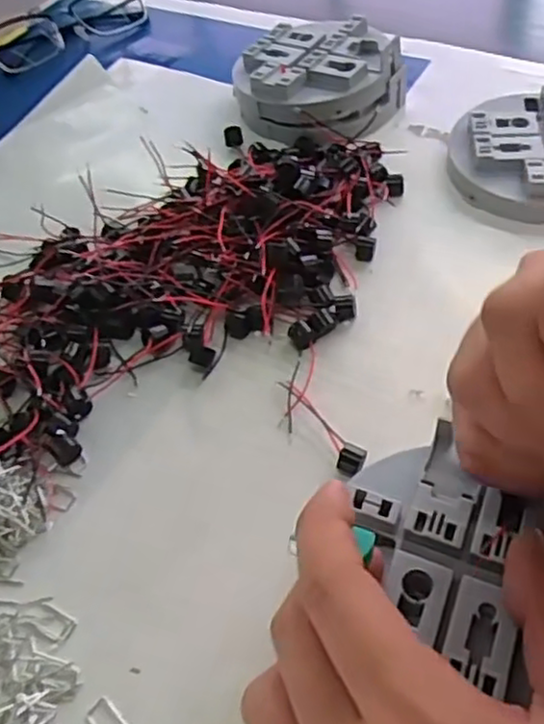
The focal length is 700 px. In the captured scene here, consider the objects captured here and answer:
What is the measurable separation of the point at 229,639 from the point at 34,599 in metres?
0.077

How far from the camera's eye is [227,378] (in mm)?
331

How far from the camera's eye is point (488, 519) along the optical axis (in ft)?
0.833

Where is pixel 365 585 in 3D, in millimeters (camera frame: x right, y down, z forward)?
(26, 62, 197)

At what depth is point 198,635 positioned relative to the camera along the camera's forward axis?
0.263m

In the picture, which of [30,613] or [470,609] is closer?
[470,609]

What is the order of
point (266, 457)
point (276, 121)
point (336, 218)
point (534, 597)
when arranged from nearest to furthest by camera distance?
point (534, 597)
point (266, 457)
point (336, 218)
point (276, 121)

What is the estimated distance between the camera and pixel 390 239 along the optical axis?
36.9 cm

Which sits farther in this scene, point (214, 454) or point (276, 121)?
point (276, 121)

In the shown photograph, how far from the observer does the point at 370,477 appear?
0.270m

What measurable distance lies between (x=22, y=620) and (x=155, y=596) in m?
0.049

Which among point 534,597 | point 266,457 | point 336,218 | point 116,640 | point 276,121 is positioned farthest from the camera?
point 276,121

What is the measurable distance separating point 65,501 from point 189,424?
60 mm

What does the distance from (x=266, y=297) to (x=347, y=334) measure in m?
0.043

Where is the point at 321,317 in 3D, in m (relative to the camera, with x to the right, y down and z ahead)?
(0.024, -0.022, 0.336)

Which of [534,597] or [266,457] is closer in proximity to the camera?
[534,597]

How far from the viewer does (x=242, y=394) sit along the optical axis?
323 millimetres

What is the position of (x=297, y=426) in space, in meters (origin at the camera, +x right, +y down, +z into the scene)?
(0.011, 0.028, 0.310)

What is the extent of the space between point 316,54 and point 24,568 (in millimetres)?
334

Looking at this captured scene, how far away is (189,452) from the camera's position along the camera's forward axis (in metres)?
0.309

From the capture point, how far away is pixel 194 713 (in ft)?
0.805

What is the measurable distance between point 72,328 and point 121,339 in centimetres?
2.4

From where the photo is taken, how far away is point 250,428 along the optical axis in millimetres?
313
